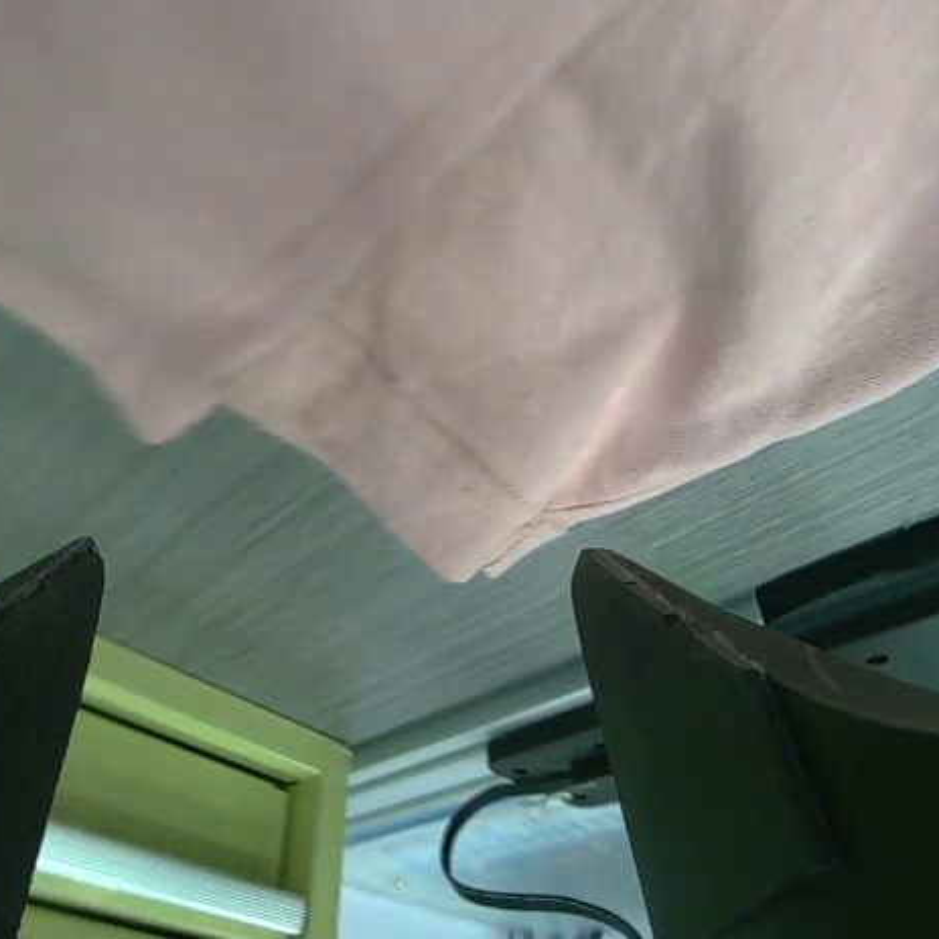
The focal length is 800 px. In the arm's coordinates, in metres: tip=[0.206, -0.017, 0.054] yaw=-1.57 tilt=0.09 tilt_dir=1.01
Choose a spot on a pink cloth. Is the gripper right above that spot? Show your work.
Pink cloth: pixel (538, 240)
Going straight down, the gripper lands at: (361, 384)
Gap right in the image ~ 0.033 m
Gap up in the image ~ 0.039 m
Image right, in the arm's axes = (cos(yaw), sin(yaw)) = (cos(-1.57), sin(-1.57)) = (0.001, -1.000)
Image up, in the arm's axes = (-sin(yaw), cos(yaw)) = (1.000, 0.001)
Move = gap right * image right + gap up * image up = 0.033 * (0.001, -1.000) + 0.039 * (1.000, 0.001) = (0.039, -0.033) m
Target = tip + move = (0.206, -0.017) + (0.039, -0.033) = (0.245, -0.050) m
Length of the move = sqrt(0.039**2 + (-0.033)**2) = 0.051 m
Lined up (within 0.02 m)? 0.051 >= 0.02, so no
